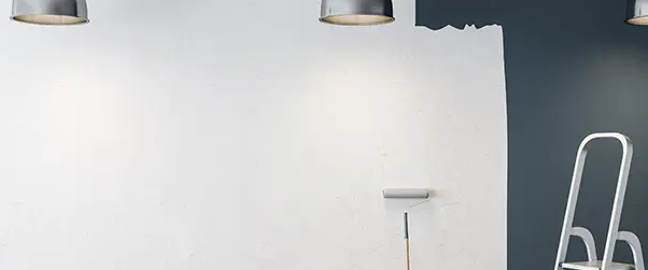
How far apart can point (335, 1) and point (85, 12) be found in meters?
1.08

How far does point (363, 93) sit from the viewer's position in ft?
16.3

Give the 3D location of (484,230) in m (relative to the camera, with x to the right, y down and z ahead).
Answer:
(0.75, 0.44, 4.95)

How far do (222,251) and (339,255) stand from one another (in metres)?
0.54

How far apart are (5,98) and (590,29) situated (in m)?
2.72

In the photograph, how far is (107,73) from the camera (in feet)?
16.4

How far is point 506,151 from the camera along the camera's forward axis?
16.2 feet

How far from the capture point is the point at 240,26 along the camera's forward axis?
196 inches

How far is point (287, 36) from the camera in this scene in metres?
4.99

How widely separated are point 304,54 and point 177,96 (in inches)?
24.3

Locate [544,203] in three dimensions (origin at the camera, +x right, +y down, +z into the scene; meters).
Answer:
(1.02, 0.32, 4.94)

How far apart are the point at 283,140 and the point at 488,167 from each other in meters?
0.95

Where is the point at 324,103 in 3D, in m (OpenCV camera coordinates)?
(0.00, -0.14, 4.98)

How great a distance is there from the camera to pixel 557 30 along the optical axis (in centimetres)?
494

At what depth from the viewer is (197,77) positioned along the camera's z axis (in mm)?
4983

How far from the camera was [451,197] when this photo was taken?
4.95m

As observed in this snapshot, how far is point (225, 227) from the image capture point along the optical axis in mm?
4979

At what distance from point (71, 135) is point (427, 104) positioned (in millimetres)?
1652
